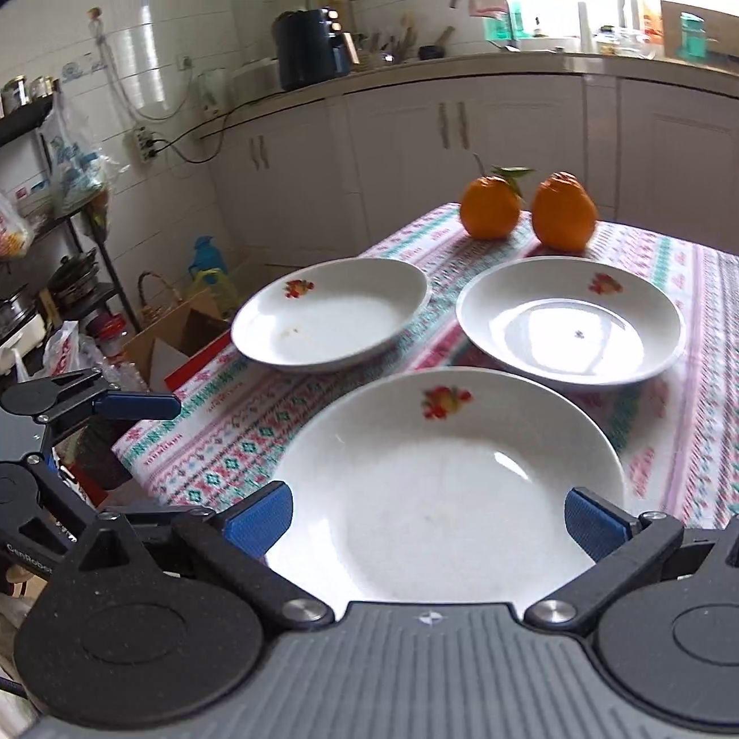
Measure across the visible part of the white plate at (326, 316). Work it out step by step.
True size ≈ 17.3 cm
Edge pixels: (235, 345), (427, 287)
Size in pixels = √((427 − 235)² + (345 − 287)²) = 201 px
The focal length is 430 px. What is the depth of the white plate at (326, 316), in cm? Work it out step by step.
Depth = focal length × true size ÷ size in pixels = 430 × 17.3 ÷ 201 = 37.0 cm
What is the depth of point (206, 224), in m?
1.631
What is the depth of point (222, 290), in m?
1.265
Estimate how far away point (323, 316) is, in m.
0.396
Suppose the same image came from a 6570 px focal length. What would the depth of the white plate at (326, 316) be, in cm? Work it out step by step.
Depth = focal length × true size ÷ size in pixels = 6570 × 17.3 ÷ 201 = 565.5 cm
